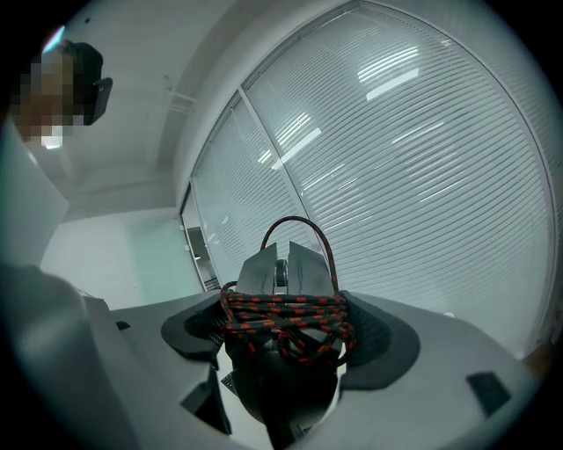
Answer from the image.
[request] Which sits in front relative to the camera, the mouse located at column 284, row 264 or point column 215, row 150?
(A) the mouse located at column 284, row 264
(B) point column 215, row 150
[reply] (A)
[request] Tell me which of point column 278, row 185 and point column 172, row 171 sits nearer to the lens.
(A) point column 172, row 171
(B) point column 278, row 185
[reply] (B)
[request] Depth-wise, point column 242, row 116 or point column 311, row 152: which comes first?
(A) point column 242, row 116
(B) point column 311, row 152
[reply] (B)
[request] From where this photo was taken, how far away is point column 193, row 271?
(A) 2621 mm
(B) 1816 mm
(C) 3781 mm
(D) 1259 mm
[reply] (B)
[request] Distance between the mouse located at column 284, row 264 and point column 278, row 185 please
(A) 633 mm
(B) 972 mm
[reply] (A)
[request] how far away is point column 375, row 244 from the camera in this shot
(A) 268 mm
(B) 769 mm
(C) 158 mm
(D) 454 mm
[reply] (D)
